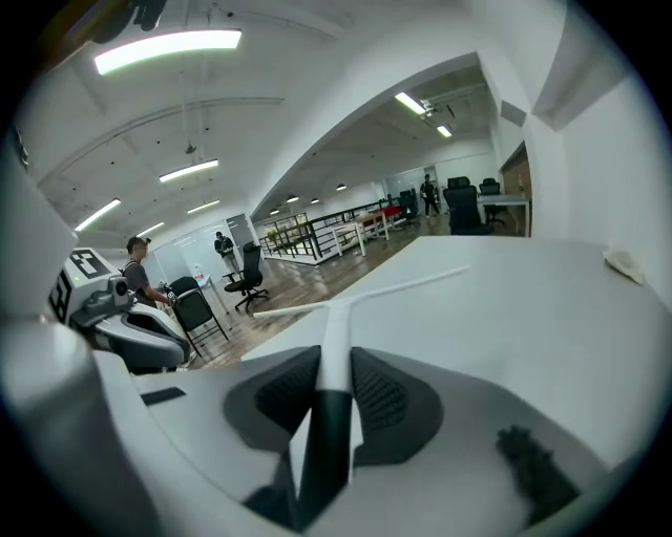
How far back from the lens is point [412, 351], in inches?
9.3 inches

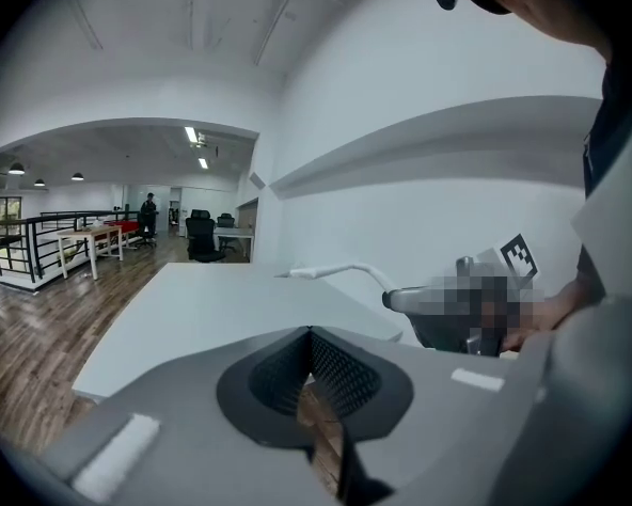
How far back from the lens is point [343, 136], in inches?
25.3 inches

